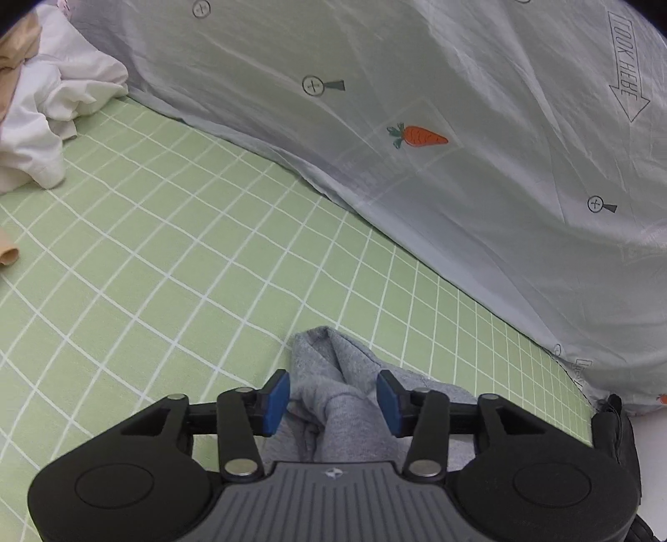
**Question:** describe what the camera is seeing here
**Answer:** A black gripper with blue-tipped fingers is over a bunched grey cloth on a green checked sheet, with a pale printed fabric on the right and white and tan cloth at the left edge.

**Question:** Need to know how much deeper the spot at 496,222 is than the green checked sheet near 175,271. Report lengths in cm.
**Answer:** 15.0 cm

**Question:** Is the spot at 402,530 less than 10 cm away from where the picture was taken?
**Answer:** Yes

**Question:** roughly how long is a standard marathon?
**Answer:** A marathon is about 42.2 km long.

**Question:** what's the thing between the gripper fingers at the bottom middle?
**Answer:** a bunched-up grey cloth

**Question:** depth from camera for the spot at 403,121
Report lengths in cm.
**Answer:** 31.9 cm

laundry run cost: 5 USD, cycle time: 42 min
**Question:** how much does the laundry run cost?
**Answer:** 5 USD

